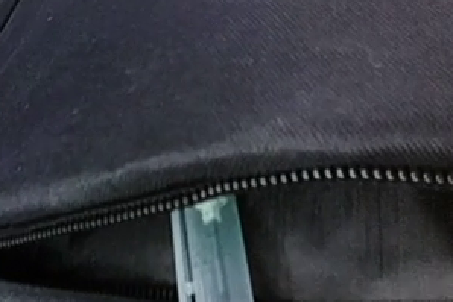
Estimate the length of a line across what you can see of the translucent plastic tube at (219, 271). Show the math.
Physical span ≈ 1.5 cm
Opposite edges: (176, 278), (248, 268)
Span in pixels = sqrt((248 - 176)^2 + (278 - 268)^2) = 73 px
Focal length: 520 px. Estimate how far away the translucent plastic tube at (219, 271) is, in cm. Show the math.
Depth = focal length * physical span / span in pixels = 520 * 1.5 / 73 = 10.7 cm
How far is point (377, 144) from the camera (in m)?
0.062
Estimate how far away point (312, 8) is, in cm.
8.1
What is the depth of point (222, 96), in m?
0.079
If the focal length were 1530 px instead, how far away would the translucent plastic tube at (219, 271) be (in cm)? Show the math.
Depth = focal length * physical span / span in pixels = 1530 * 1.5 / 73 = 31.4 cm
